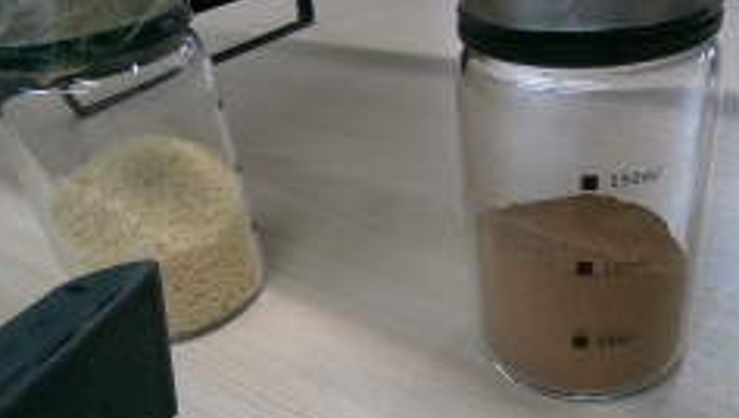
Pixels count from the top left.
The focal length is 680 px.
> Please tell me the depth of the spot at pixel 229,313 as seen from the camera. No need to be exact.
216 mm.
> I'd like to know which is nearer the camera: the spot at pixel 141,229 or the spot at pixel 600,32.
The spot at pixel 600,32.
> Report the point-to-point distance between the spot at pixel 678,213 and the spot at pixel 179,251. No need to be exact.
135 mm.
> Which has the larger depth value, the spot at pixel 179,251 or the spot at pixel 678,213?
The spot at pixel 179,251.
